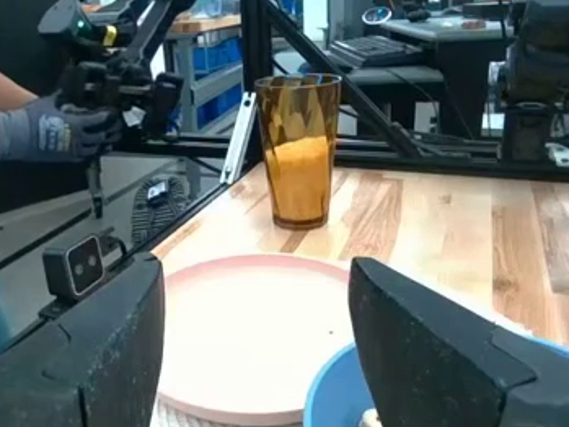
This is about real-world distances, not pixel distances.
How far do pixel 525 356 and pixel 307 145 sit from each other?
0.52 meters

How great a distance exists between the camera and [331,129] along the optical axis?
1.956ft

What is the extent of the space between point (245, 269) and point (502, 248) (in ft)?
0.86

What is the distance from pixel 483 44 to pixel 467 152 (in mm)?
526

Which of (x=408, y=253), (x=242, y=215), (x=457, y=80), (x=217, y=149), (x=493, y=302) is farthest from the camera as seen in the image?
(x=457, y=80)

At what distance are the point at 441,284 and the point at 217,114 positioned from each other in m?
3.04

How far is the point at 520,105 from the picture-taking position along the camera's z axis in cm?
71.6

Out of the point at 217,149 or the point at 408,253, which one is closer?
the point at 408,253

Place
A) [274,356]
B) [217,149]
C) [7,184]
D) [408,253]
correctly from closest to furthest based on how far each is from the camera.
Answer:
[274,356] < [408,253] < [217,149] < [7,184]

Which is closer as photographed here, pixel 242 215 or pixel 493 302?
pixel 493 302

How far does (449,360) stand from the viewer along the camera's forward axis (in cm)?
7.3

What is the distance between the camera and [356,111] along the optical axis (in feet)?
2.71

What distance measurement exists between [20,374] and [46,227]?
130.42 inches

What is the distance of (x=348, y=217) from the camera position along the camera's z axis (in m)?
0.65

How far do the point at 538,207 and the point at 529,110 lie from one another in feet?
0.44

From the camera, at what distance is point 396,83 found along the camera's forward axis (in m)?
1.36

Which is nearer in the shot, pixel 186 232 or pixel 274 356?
pixel 274 356

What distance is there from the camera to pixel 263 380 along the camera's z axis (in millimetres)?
368

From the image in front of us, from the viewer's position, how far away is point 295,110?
56.8 centimetres

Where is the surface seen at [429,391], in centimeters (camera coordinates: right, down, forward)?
(2.0, 2.5, 7.8)

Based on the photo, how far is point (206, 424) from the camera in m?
0.33

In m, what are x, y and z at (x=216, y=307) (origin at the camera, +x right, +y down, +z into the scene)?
(-0.060, 0.079, 0.449)

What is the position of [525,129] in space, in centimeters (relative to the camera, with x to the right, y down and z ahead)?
(30.7, -11.0, 73.2)
